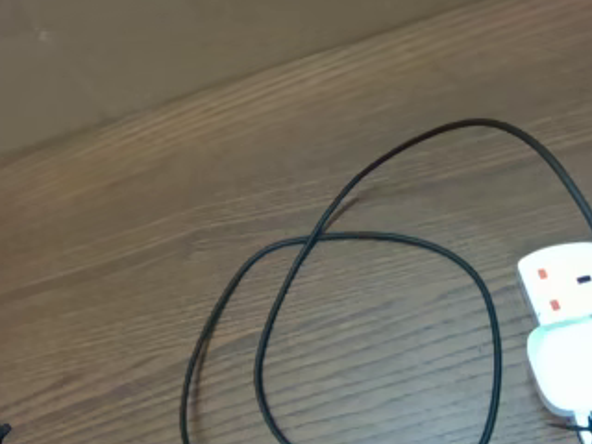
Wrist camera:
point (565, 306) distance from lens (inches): 14.7
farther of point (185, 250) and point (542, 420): point (185, 250)
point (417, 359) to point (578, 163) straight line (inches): 7.4
